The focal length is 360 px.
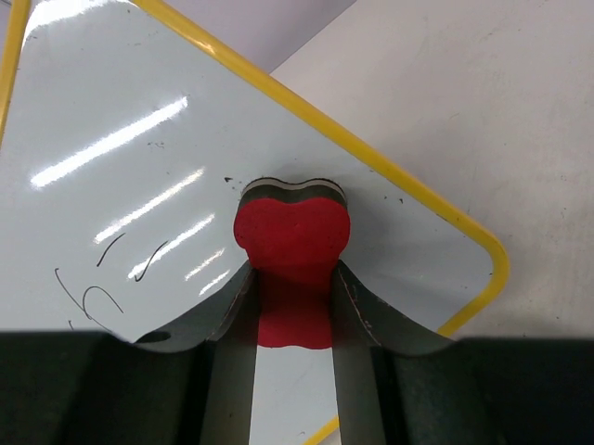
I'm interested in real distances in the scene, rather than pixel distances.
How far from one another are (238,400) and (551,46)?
0.224m

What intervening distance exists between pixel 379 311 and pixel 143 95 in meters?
0.112

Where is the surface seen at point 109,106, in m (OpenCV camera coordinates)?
(-0.071, -0.046, 0.135)

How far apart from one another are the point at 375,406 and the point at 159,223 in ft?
0.398

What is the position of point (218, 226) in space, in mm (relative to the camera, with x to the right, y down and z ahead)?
(-33, 0, 153)

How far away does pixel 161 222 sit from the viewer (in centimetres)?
15.4

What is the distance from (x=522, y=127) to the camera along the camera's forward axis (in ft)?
0.609

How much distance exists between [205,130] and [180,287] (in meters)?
0.073

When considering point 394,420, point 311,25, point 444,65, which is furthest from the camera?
point 311,25

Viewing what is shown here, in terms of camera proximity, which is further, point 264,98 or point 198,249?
point 198,249

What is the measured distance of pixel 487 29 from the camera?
0.229m

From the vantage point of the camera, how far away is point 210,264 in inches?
6.31

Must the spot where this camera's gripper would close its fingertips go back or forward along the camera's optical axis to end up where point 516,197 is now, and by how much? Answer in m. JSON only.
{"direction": "forward", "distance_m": 0.026}

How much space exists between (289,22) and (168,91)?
43.5cm

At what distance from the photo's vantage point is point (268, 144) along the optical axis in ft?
0.442

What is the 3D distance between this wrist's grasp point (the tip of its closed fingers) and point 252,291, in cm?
3.7

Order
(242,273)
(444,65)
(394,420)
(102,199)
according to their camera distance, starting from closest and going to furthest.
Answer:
1. (394,420)
2. (242,273)
3. (102,199)
4. (444,65)

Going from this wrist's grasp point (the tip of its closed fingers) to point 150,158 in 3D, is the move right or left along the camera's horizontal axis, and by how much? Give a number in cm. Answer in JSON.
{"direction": "left", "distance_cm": 5.7}

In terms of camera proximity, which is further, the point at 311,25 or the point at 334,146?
the point at 311,25

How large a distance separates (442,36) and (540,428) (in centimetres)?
29.6

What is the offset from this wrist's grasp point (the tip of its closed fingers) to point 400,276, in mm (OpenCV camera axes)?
(46, 4, 7)

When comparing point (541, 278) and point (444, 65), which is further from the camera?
point (444, 65)

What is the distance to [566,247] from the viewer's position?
0.150m

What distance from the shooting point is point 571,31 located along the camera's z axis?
0.182 m

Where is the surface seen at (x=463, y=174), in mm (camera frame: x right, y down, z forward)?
(95, -30, 207)

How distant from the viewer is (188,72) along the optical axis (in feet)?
0.414

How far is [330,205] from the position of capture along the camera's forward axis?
122 mm
